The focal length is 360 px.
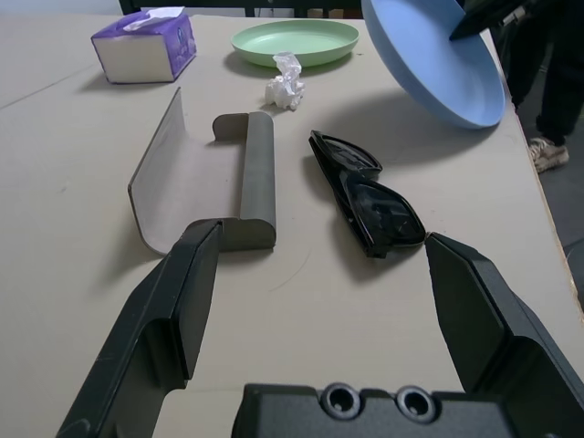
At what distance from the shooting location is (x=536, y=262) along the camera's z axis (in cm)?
22.2

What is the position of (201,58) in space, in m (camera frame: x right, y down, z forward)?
(-0.138, -0.248, 0.543)

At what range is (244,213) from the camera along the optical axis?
226 millimetres

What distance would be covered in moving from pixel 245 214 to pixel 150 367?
150mm

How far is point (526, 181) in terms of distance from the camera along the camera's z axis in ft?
0.923

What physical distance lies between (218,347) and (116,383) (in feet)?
0.440

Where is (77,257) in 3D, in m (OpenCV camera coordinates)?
(-0.147, 0.025, 0.243)

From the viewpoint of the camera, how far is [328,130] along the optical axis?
0.356 metres

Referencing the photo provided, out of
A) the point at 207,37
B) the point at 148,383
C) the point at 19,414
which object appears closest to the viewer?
the point at 148,383

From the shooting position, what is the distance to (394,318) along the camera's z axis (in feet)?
0.656

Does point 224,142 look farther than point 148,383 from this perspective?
Yes

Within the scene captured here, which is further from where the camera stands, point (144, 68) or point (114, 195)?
point (144, 68)

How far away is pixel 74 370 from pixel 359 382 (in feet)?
0.489

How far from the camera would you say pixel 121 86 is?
1.549 ft

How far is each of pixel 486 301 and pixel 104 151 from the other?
356 mm

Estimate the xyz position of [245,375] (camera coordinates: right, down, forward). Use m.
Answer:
(-0.023, 0.079, 0.182)

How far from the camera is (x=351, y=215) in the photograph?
0.248 metres

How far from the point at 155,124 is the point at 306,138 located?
0.545 feet

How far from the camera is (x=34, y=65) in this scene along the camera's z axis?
21.81 inches

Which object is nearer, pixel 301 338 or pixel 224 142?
pixel 301 338

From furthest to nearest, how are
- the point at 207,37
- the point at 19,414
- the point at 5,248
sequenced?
the point at 207,37
the point at 5,248
the point at 19,414

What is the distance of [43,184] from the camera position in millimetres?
306
